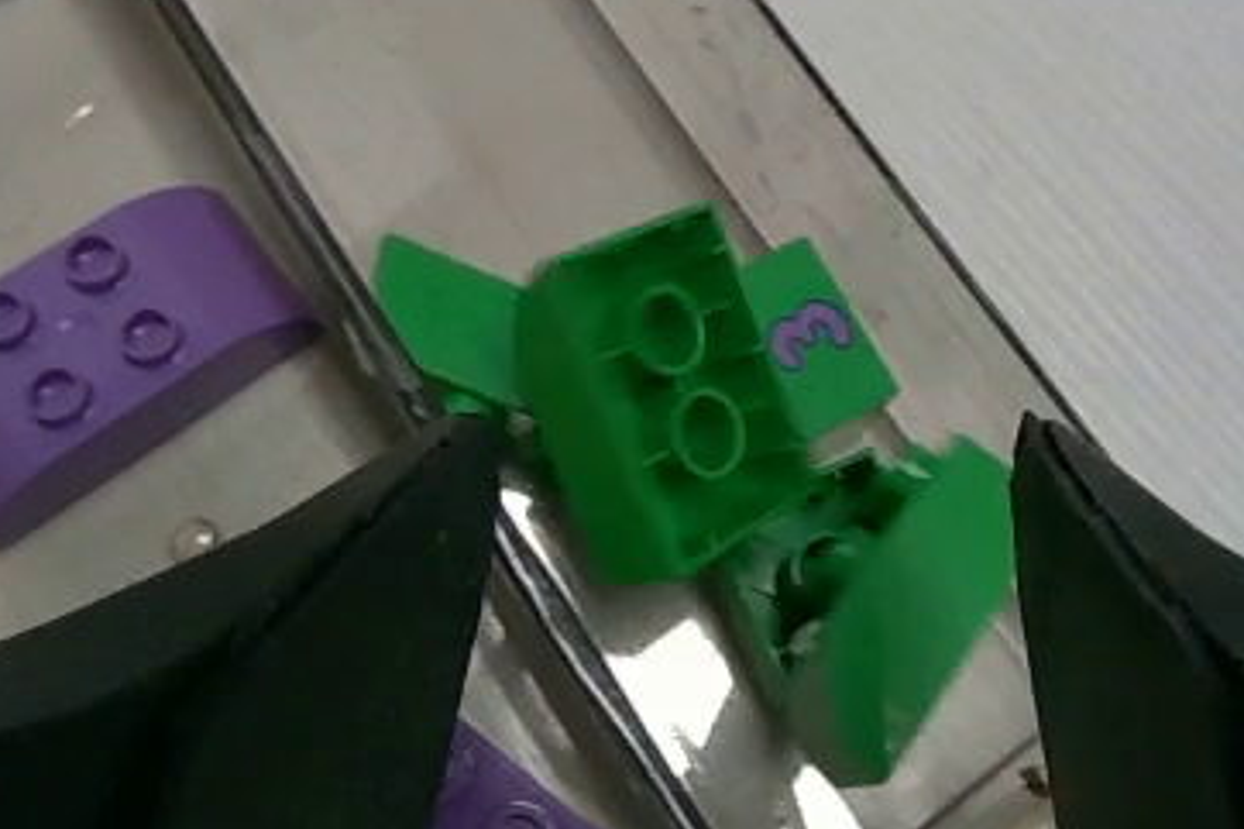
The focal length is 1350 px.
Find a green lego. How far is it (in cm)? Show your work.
Pixel: (644, 369)
Opposite edges: (597, 243), (715, 555)
Apparent size = sqrt((715 - 597)^2 + (555 - 243)^2) = 334 px
Actual size ≈ 5.1 cm
Distance from the camera = focal length * actual size / apparent size = 1350 * 5.1 / 334 = 20.6 cm
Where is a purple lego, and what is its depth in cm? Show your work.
Pixel: (115, 335)
Opposite edges: (35, 258), (158, 445)
Apparent size = sqrt((158 - 35)^2 + (445 - 258)^2) = 224 px
Actual size ≈ 3.6 cm
Distance from the camera = focal length * actual size / apparent size = 1350 * 3.6 / 224 = 21.7 cm
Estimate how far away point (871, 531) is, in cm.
22.1
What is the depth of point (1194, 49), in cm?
30.2
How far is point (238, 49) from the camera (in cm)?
26.0
